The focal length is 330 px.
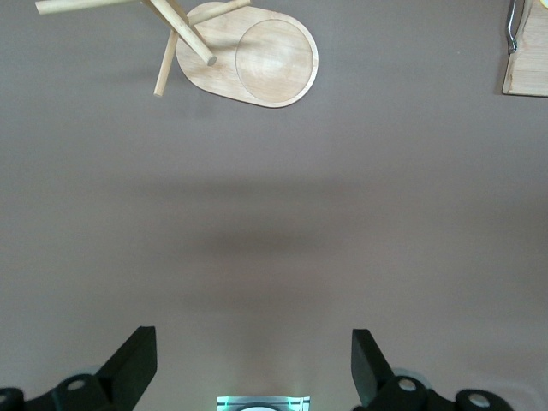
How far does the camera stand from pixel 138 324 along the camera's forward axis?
631 millimetres

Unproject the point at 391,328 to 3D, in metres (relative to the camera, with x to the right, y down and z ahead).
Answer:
(0.230, 0.238, 0.659)

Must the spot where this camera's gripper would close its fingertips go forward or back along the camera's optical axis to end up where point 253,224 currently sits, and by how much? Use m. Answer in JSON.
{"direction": "forward", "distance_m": 0.423}

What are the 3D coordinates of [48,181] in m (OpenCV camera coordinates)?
(-0.381, -0.047, 0.549)

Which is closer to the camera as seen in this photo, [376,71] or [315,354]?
[376,71]

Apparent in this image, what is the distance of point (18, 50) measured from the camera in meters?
0.496

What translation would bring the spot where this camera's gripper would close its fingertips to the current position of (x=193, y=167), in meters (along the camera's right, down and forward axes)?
(-0.128, -0.132, 0.391)

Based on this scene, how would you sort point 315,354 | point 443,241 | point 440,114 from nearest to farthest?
point 440,114 < point 443,241 < point 315,354

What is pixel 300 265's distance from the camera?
61.2cm

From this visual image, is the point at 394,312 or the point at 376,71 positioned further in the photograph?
the point at 394,312

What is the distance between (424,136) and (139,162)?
0.479 metres

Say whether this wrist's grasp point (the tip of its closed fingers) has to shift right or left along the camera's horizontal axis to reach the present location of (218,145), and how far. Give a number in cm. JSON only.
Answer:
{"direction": "left", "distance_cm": 8.5}

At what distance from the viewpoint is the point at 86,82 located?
20.17 inches

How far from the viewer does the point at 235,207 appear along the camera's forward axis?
0.577 metres

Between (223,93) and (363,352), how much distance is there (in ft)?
1.567

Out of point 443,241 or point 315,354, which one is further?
point 315,354

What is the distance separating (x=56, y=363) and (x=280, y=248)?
19.61 inches

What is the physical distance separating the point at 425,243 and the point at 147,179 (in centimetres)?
50.8

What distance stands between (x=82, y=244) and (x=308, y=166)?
16.52 inches

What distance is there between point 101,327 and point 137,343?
0.596m

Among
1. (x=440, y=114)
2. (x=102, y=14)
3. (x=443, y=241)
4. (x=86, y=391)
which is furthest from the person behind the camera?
(x=443, y=241)

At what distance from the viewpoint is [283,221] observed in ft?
1.930

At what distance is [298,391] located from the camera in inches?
27.22

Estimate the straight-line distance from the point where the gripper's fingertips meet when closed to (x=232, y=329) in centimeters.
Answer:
51.4

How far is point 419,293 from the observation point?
0.641 meters

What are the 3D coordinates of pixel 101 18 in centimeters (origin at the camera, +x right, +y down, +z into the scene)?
(-26.1, -28.4, 49.0)

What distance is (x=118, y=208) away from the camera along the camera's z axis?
1.863 feet
